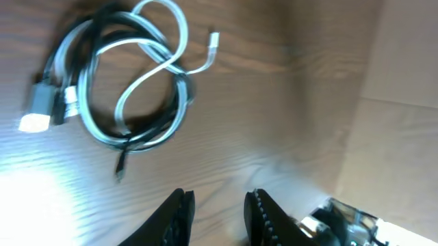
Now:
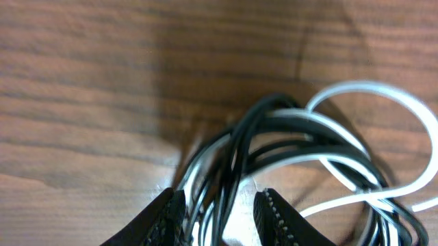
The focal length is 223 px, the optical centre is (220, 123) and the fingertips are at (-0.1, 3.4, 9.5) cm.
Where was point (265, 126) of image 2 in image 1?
[110, 20]
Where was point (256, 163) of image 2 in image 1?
[106, 41]
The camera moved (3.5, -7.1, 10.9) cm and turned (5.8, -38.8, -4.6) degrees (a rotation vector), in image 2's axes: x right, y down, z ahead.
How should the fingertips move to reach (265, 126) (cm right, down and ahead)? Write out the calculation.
Match in image 1: (110, 20)
Lens distortion: small
Corrected for the turn = (110, 20) rotated by (-5.8, 38.8, 4.6) degrees = (277, 51)
Disparity in y = 51 - 126 = -75 px
Pixels from centre = 51 - 123 = -72 px
Depth = (focal length * move down - pixels from centre * move ahead) / disparity = (223 * (-7.1) - (-72) * 10.9) / (-75) = (-1583.3 - (-784.8)) / (-75) = -798.5 / (-75) = 10.6 cm
Right of the camera = (x - centre x) * depth / focal length = (265 - 220) * 10.6 / 223 = 2.1 cm
Down from the camera = (y - centre y) * depth / focal length = (126 - 123) * 10.6 / 223 = 0.1 cm
Offset = (right, down, depth) - fingertips = (2.1, 0.1, 10.6) - (-0.1, 3.4, 9.5) = (2.2, -3.3, 1.1) cm
Between the fingers? no
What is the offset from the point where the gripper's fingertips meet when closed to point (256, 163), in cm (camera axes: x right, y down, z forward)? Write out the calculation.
Match in image 1: (106, 41)
Lens distortion: small
Corrected for the turn = (106, 41) rotated by (-5.8, 38.8, 4.6) degrees = (272, 70)
Disparity in y = 70 - 163 = -93 px
Pixels from centre = 70 - 123 = -53 px
Depth = (focal length * move down - pixels from centre * move ahead) / disparity = (223 * (-7.1) - (-53) * 10.9) / (-93) = (-1583.3 - (-577.7)) / (-93) = -1005.6 / (-93) = 10.8 cm
Right of the camera = (x - centre x) * depth / focal length = (256 - 220) * 10.8 / 223 = 1.7 cm
Down from the camera = (y - centre y) * depth / focal length = (163 - 123) * 10.8 / 223 = 1.9 cm
Offset = (right, down, depth) - fingertips = (1.7, 1.9, 10.8) - (-0.1, 3.4, 9.5) = (1.8, -1.5, 1.3) cm
Between the fingers? no
